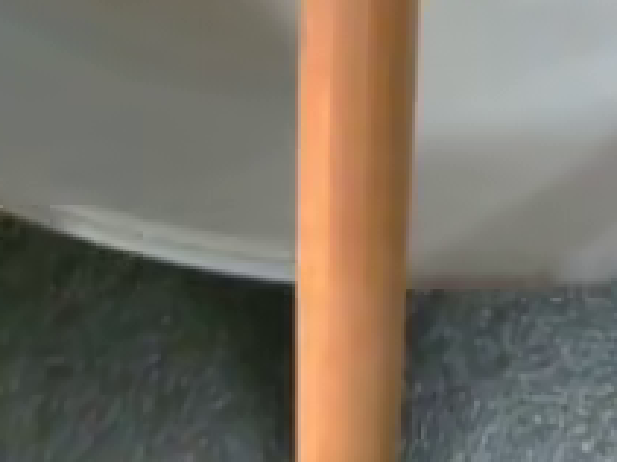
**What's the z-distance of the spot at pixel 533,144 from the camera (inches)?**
3.1in or so.

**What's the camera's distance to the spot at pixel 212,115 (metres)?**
Estimated at 0.086m.

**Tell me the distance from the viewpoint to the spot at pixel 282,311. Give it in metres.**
It's roughly 0.101m from the lens.

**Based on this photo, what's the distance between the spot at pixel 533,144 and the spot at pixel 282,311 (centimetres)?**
They're about 3.4cm apart.

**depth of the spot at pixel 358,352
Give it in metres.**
About 0.067m from the camera.

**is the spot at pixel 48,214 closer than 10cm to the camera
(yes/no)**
yes

